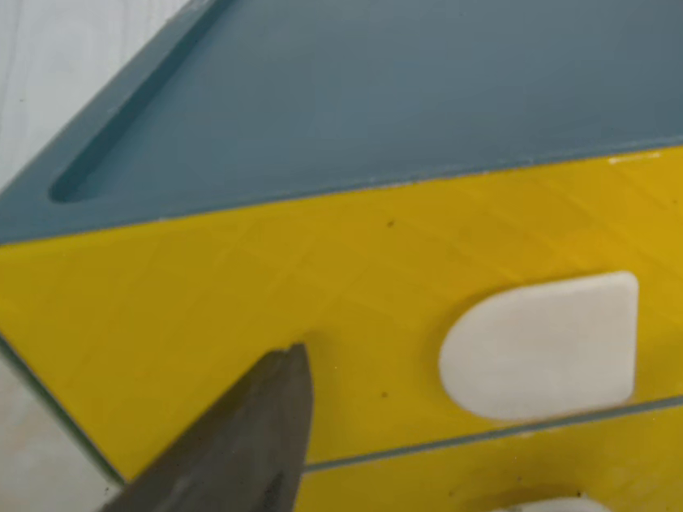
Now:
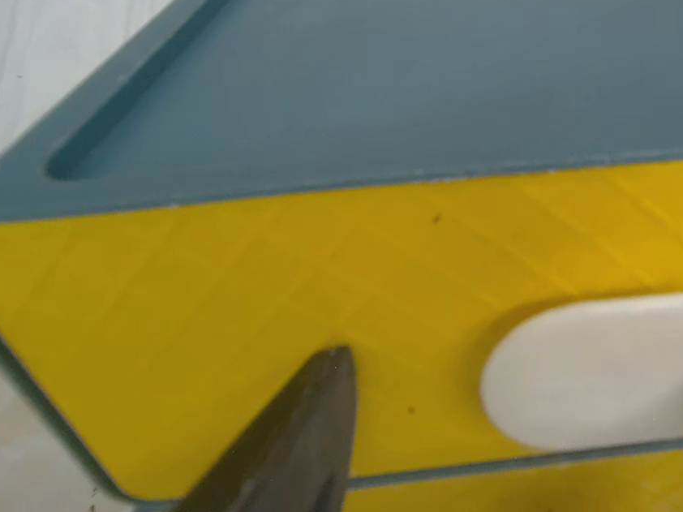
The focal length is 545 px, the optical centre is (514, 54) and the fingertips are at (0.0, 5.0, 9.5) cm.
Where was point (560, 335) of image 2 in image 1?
[503, 318]
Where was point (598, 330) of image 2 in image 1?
[536, 311]
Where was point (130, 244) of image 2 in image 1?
[125, 258]
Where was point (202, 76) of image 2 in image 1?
[192, 98]
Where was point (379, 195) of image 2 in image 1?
[341, 194]
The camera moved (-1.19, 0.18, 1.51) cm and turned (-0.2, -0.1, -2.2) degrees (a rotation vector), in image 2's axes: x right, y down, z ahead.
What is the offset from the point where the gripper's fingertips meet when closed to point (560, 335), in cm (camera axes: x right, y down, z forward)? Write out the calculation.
Match in image 1: (503, 318)
Lens distortion: small
Corrected for the turn = (503, 318) rotated by (0.2, 0.1, 2.2) degrees = (494, 315)
Shift in x = 494 - 560 = -66 px
Pixels from centre = 494 - 514 = -20 px
Depth = (focal length * move right - pixels from centre * move ahead) / shift = (545 * (-1.19) - (-20) * 1.51) / (-66) = (-648.55 - (-30.2)) / (-66) = -618.35 / (-66) = 9.4 cm
Right of the camera ≈ 0.8 cm
Down from the camera ≈ 4.5 cm
From the fingertips = (right, down, depth) - fingertips = (0.8, 4.5, 9.4) - (0.0, 5.0, 9.5) = (0.8, -0.5, -0.1) cm
Between the fingers? yes
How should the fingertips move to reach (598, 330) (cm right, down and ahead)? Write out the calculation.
Match in image 1: (536, 311)
Lens distortion: small
Corrected for the turn = (536, 311) rotated by (0.2, 0.1, 2.2) degrees = (527, 309)
Shift in x = 527 - 598 = -71 px
Pixels from centre = 527 - 514 = 13 px
Depth = (focal length * move right - pixels from centre * move ahead) / shift = (545 * (-1.19) - 13 * 1.51) / (-71) = (-648.55 - 19.63) / (-71) = -668.18 / (-71) = 9.4 cm
Right of the camera ≈ 1.4 cm
Down from the camera ≈ 4.4 cm
From the fingertips = (right, down, depth) - fingertips = (1.4, 4.4, 9.4) - (0.0, 5.0, 9.5) = (1.4, -0.6, -0.1) cm
Between the fingers? yes
